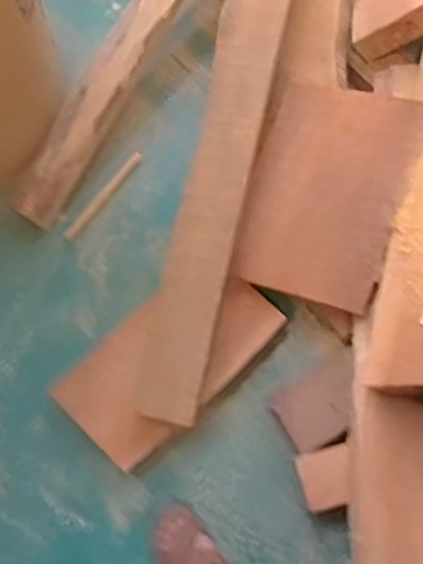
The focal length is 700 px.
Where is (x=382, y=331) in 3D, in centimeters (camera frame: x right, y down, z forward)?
(31.6, 9.0, 129.3)

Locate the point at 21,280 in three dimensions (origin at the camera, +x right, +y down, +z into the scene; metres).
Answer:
(-0.410, -0.003, 1.500)

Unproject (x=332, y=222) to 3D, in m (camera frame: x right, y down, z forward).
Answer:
(0.238, -0.118, 1.376)

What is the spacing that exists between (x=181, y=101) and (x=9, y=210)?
48.6 cm

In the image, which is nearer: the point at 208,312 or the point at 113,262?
the point at 208,312

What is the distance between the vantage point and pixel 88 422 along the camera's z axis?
132.9cm

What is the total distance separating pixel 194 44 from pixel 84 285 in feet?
2.173

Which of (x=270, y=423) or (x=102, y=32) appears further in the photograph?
(x=102, y=32)

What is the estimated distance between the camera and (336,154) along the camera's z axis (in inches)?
55.68

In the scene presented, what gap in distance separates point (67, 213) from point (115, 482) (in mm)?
577

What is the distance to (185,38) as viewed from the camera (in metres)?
1.673

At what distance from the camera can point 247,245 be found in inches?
54.31

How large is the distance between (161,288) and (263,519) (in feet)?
1.559

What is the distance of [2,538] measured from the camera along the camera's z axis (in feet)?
4.337

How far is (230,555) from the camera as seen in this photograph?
4.313 ft

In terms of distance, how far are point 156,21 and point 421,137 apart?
0.629 meters

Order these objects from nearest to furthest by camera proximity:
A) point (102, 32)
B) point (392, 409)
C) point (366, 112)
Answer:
point (392, 409)
point (366, 112)
point (102, 32)

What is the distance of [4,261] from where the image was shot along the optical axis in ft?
4.961

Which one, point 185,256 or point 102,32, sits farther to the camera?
point 102,32

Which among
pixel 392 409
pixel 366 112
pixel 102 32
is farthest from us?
pixel 102 32

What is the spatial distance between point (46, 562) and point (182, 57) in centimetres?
114.6

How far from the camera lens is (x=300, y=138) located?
1430 millimetres

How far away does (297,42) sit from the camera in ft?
4.822
